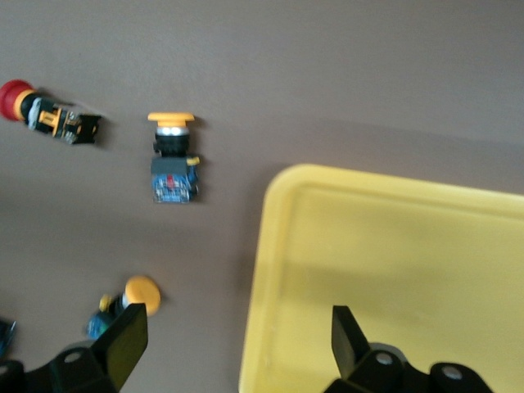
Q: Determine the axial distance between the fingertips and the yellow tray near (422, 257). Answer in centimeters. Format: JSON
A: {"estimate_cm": 13.1}
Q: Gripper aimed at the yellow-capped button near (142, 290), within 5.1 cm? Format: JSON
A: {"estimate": false}
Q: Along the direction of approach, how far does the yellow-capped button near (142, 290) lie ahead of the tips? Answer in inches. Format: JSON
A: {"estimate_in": 5.7}
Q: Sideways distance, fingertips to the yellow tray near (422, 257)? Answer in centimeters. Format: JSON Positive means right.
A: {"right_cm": 16.2}
